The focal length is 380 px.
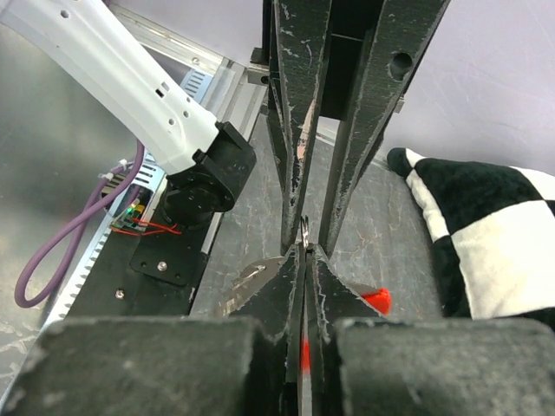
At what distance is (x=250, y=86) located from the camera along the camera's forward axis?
2.158 feet

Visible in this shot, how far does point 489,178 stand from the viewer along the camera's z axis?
55.7 cm

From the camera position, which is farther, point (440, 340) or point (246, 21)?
point (246, 21)

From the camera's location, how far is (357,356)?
3.1cm

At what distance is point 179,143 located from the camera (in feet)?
1.185

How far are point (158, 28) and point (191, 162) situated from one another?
389 mm

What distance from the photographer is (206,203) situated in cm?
39.8

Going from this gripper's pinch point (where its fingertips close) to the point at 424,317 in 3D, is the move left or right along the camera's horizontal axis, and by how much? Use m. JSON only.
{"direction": "right", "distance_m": 0.215}

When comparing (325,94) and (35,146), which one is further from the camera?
(35,146)

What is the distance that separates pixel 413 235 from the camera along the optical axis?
0.632 m

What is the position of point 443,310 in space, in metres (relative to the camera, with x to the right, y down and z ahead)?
(0.262, 0.162, 0.568)

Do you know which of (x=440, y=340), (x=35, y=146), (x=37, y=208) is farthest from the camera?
(x=35, y=146)

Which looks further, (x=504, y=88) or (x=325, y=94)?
(x=504, y=88)

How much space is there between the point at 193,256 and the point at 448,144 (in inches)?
20.86

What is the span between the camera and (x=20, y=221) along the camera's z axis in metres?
0.427

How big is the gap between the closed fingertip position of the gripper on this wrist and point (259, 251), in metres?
0.370

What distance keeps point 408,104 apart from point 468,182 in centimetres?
18.2

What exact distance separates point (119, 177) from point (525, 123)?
0.666m

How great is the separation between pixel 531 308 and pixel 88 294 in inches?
20.94

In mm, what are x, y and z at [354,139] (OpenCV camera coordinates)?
(28, -25, 135)

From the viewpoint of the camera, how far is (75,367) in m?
0.033

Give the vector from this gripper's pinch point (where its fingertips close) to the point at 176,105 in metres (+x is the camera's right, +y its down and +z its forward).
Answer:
(-0.105, -0.113, 0.209)

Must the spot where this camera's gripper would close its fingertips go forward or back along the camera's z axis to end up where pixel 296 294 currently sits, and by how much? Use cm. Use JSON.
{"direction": "back", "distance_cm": 5.5}

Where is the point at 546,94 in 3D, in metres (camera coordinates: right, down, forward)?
(0.446, -0.188, 0.580)

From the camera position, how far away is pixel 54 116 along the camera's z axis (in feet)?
1.641

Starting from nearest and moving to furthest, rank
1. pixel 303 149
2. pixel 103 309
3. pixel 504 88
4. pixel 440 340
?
pixel 440 340 < pixel 303 149 < pixel 103 309 < pixel 504 88

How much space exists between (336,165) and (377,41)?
4.5cm
